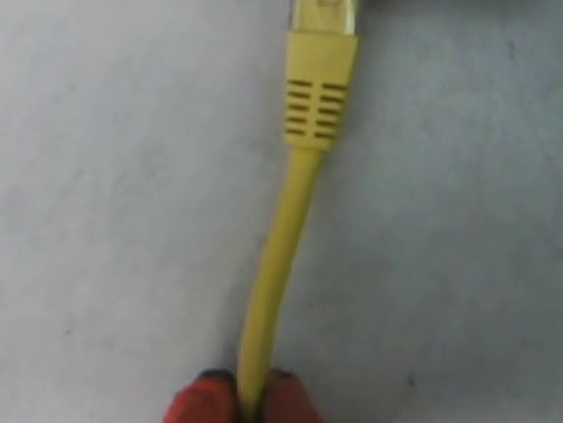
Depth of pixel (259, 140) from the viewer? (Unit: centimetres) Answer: About 12.8 centimetres.
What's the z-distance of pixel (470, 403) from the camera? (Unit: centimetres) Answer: About 12.8 centimetres.
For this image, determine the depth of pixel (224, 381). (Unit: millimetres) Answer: About 108 millimetres.
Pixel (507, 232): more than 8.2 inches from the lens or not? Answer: No.
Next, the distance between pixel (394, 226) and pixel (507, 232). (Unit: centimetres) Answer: About 2.0 centimetres.
